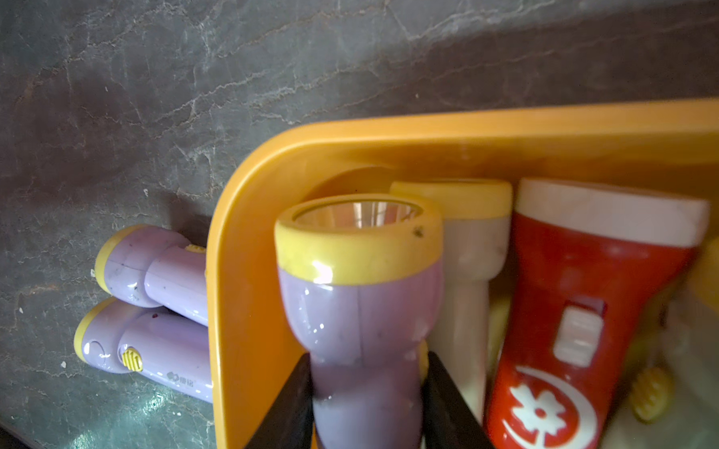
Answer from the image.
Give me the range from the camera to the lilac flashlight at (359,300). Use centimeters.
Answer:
6.5cm
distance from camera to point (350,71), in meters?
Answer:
0.140m
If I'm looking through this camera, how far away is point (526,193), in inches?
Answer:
3.4in
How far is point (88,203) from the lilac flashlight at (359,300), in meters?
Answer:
0.285m
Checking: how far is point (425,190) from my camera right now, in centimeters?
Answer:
9.1cm
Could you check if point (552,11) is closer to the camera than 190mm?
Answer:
yes
